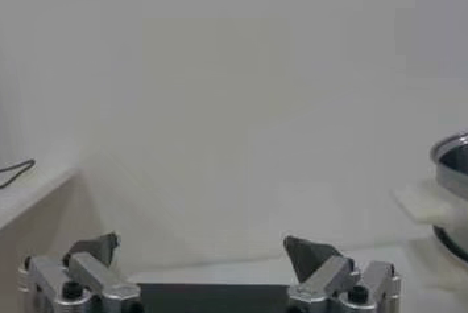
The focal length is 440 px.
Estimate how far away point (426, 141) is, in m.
0.682
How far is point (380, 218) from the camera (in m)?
0.708
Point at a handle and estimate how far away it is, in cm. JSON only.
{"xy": [435, 208], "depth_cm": 35.4}
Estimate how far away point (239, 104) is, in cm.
71.0
